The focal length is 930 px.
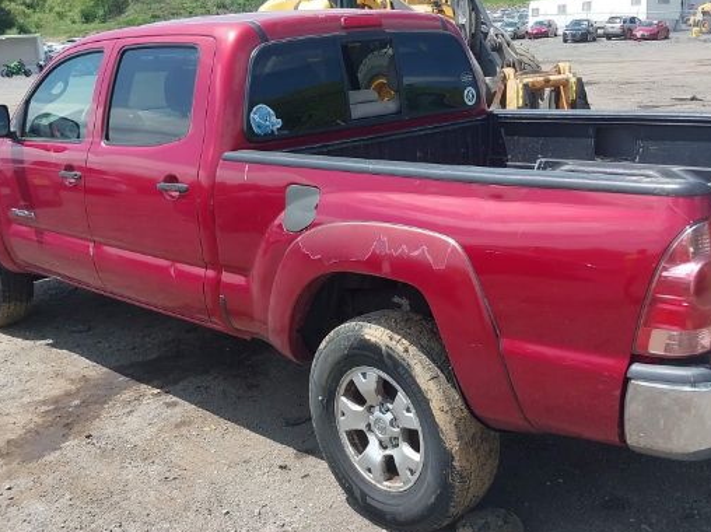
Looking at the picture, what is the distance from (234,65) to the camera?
164 inches

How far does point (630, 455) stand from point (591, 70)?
29514 millimetres

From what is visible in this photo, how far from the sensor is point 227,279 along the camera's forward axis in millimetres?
4206

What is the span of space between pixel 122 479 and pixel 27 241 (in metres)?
1.93

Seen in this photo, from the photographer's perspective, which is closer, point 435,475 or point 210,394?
point 435,475

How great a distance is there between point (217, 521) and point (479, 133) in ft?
8.68

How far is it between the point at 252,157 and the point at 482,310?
1343mm

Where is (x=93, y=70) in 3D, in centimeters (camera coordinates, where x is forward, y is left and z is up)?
(503, 141, 105)

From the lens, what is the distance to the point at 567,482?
4.01m

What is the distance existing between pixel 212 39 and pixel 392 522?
7.47ft

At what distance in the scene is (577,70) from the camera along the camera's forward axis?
31818mm

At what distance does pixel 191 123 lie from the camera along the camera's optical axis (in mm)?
4269

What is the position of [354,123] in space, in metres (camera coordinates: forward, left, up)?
(4.65, 0.00, 0.71)

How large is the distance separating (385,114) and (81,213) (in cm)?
171

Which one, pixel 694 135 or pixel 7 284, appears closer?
pixel 694 135

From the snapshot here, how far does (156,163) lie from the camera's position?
4.41m

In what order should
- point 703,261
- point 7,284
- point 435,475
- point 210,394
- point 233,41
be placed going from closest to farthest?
point 703,261
point 435,475
point 233,41
point 210,394
point 7,284

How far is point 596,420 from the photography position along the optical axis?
2.95 meters

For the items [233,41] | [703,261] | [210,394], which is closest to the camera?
[703,261]

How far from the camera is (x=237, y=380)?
537 centimetres

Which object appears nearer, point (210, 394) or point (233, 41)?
point (233, 41)

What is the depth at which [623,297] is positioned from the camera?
278cm

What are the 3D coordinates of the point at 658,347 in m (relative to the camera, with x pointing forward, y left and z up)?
(2.76, -0.90, -0.24)
